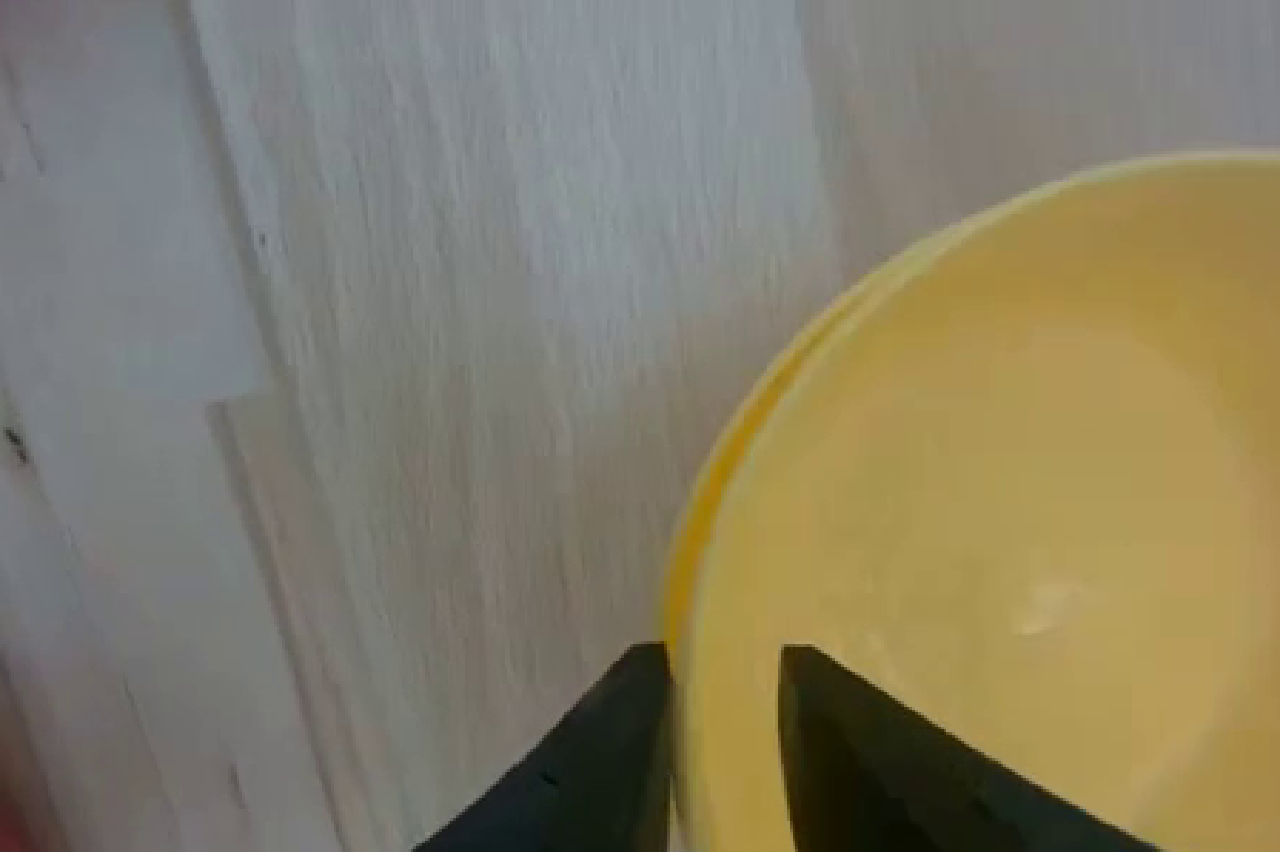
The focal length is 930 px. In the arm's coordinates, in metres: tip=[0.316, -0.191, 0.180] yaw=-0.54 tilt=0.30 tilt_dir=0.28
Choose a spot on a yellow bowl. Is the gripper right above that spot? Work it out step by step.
Yellow bowl: pixel (1121, 482)
Going straight down, the gripper lands at: (640, 592)
Offset right in the picture: about 0.067 m
Offset up in the picture: about 0.020 m
Picture right, in the arm's axes = (cos(yaw), sin(yaw)) = (cos(-0.54), sin(-0.54)) = (0.858, -0.514)
Picture up, in the arm's axes = (-sin(yaw), cos(yaw)) = (0.514, 0.858)
Move = offset right * picture right + offset up * picture up = 0.067 * (0.858, -0.514) + 0.020 * (0.514, 0.858) = (0.068, -0.017) m
Target = tip + move = (0.316, -0.191) + (0.068, -0.017) = (0.384, -0.208) m
Length of the move = sqrt(0.068^2 + (-0.017)^2) = 0.070 m
Lined up (within 0.02 m)? 0.070 >= 0.02, so no
